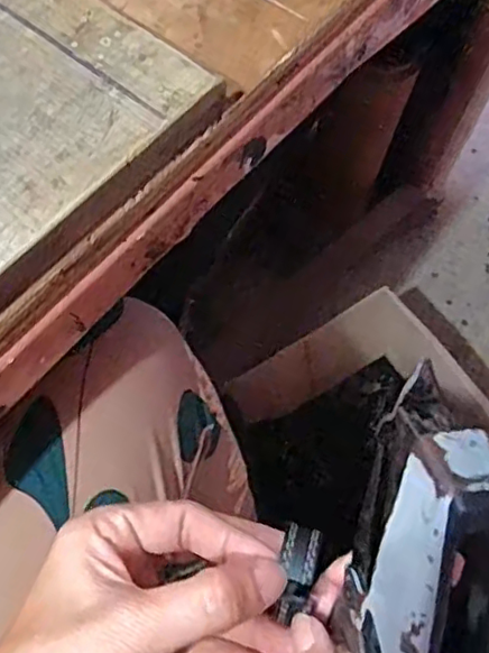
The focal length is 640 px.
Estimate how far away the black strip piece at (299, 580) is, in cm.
23.9
